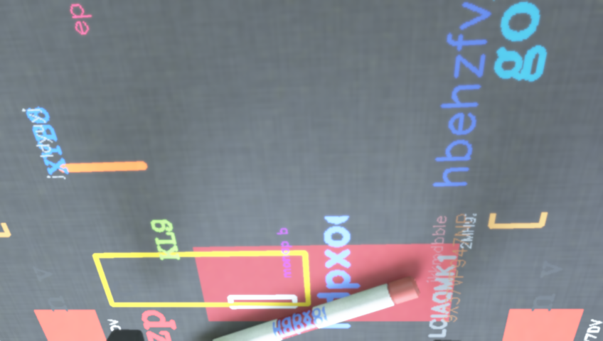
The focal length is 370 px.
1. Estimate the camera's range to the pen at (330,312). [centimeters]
12.9 cm.
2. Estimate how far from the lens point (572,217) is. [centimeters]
11.6 cm.
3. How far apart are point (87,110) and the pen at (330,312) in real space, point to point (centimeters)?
10.1 cm.
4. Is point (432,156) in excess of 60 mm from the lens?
Yes.
